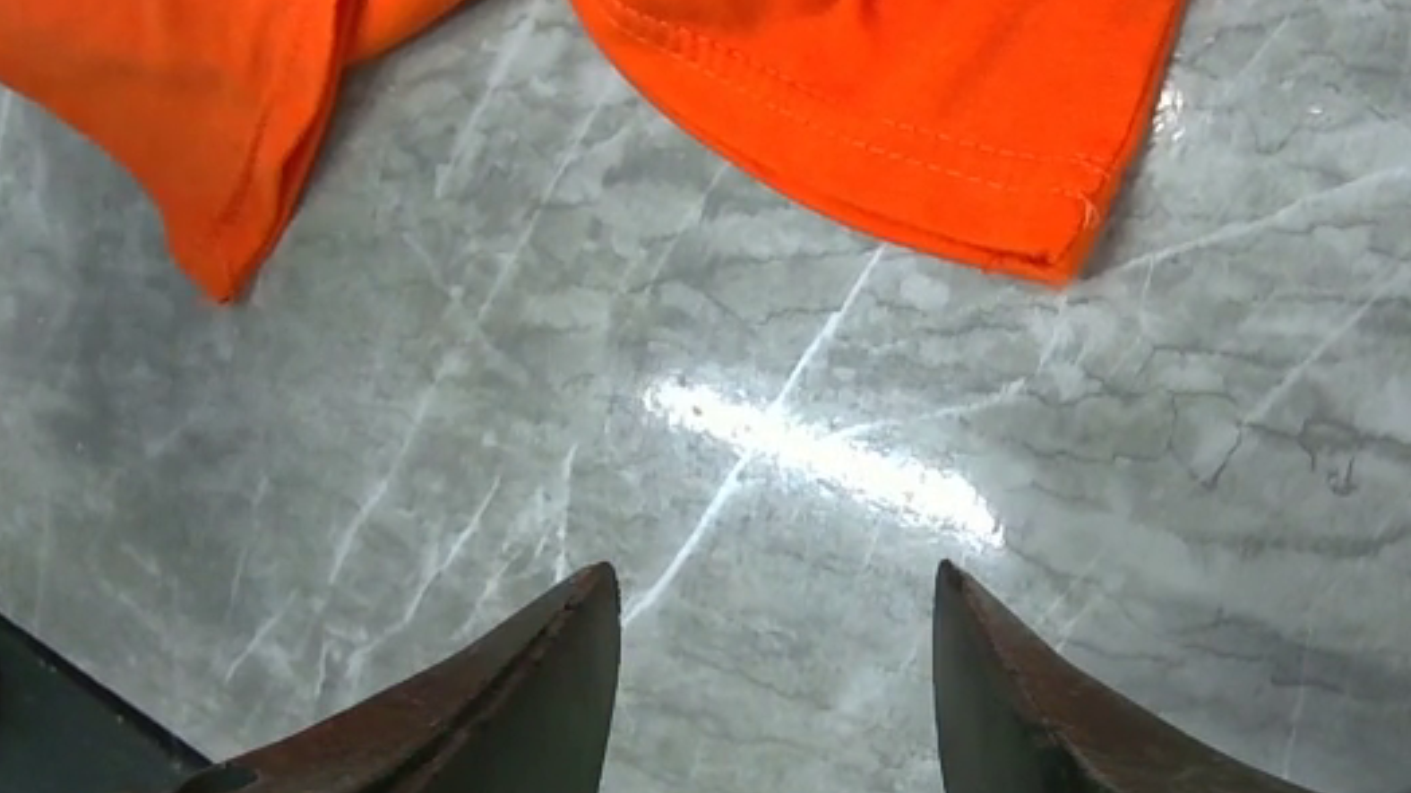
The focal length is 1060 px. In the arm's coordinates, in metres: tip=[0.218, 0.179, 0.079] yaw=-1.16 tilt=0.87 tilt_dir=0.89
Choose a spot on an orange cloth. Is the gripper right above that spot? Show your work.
Orange cloth: at (909, 22)
Going straight down, the gripper lands at: (951, 518)
Error right in the picture ≈ -0.007 m
Error up in the picture ≈ 0.094 m
Picture right, in the arm's axes = (cos(yaw), sin(yaw)) = (cos(-1.16), sin(-1.16)) = (0.399, -0.917)
Picture up, in the arm's axes = (-sin(yaw), cos(yaw)) = (0.917, 0.399)
Move = error right · picture right + error up · picture up = -0.007 · (0.399, -0.917) + 0.094 · (0.917, 0.399) = (0.083, 0.044) m
Target = tip + move = (0.218, 0.179) + (0.083, 0.044) = (0.301, 0.223) m
Length of the move = √(0.083² + 0.044²) = 0.094 m
Lined up (within 0.02 m)? 0.094 ≥ 0.02, so no
